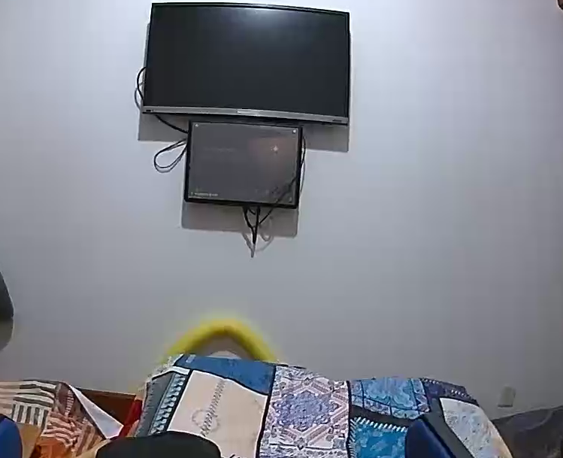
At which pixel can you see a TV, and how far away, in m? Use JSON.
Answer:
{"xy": [246, 62], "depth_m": 1.522}

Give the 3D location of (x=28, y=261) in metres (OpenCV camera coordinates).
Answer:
(-0.944, 0.102, 1.541)

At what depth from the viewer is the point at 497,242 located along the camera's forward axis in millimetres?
1700

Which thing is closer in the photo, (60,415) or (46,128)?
(60,415)

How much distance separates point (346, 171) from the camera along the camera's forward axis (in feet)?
5.362

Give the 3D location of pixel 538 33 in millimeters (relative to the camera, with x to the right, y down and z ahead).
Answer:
(1147, -880, 1674)

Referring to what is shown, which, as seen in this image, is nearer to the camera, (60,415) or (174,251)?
(60,415)

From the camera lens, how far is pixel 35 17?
1504mm

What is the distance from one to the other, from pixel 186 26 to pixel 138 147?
1.544ft

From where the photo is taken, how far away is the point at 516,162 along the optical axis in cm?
169.1

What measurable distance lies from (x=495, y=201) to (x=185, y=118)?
121.4 centimetres

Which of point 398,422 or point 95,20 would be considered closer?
point 398,422

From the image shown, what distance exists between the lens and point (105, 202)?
156.5 centimetres

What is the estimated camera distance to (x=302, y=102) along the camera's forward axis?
5.066ft

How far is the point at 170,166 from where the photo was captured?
158.2 centimetres

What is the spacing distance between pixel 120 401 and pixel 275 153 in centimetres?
93.1

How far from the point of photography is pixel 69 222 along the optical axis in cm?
155.4

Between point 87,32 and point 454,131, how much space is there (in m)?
1.424
